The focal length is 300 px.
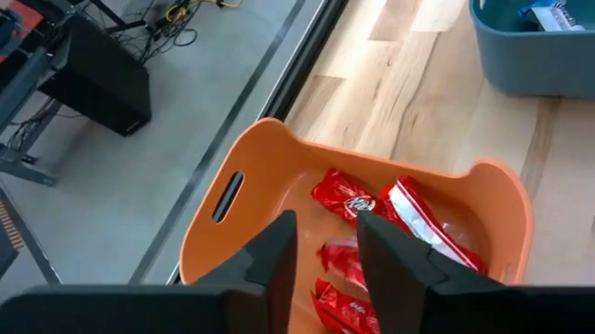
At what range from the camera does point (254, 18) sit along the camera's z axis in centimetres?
203.7

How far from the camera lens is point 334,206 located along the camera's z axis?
0.249 metres

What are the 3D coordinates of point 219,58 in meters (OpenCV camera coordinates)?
(-0.537, -0.743, 2.010)

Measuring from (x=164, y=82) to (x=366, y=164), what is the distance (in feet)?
7.592

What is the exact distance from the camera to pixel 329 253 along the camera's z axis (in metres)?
0.227

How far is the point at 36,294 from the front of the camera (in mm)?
35

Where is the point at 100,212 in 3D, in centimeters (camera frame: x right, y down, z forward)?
(-123.6, 26.9, 185.1)

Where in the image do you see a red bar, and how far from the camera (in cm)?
[346,199], 24.6 cm

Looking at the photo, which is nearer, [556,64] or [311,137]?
[556,64]

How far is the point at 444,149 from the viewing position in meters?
0.250

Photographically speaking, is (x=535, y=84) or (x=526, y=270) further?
(x=535, y=84)

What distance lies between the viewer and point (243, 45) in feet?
6.406

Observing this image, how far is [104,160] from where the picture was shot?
2085 millimetres

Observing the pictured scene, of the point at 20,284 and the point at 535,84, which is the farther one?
the point at 20,284

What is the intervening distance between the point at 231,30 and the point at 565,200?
224.8 centimetres

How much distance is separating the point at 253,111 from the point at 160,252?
875mm

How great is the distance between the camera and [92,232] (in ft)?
5.935

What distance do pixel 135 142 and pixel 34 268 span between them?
1016 mm
